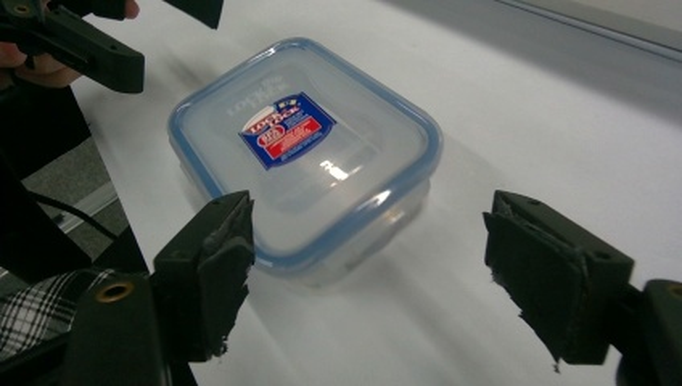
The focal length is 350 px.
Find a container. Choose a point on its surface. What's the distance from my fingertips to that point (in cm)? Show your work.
Where the fingertips would meet: pixel (368, 213), depth ≈ 11.2 cm
Container: pixel (306, 153), depth ≈ 14.7 cm
Ahead = object depth - fingertip depth = 14.7 - 11.2 = 3.5 cm
Right of the fingertips ≈ -2.3 cm
Down from the fingertips ≈ -2.3 cm
Straight-line distance = √(ahead² + right² + down²) = √(3.5² + (-2.3)² + (-2.3)²) = 4.8 cm
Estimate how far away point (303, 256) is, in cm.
12.4
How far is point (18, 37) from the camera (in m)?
0.150
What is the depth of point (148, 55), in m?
0.316
